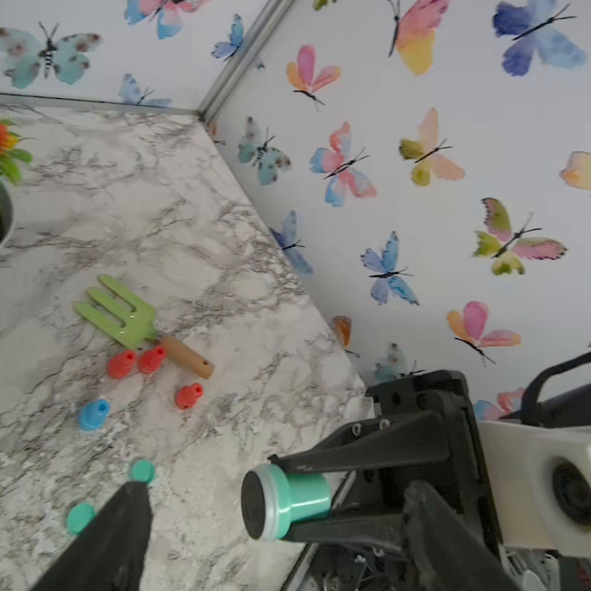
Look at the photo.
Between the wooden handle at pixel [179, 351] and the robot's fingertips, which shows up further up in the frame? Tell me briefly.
In the frame, the wooden handle at pixel [179, 351] appears further up.
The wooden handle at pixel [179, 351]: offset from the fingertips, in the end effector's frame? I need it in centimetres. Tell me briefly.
It's 12.1cm left, 22.9cm down and 35.5cm forward.
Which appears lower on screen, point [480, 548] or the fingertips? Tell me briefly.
Point [480, 548] is lower in the picture.
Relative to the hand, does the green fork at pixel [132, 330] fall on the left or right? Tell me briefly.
The answer is left.
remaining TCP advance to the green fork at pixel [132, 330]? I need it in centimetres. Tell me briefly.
Around 35.9cm forward.
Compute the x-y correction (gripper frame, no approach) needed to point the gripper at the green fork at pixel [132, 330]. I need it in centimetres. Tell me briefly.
Move 17.9cm left and 20.0cm down.
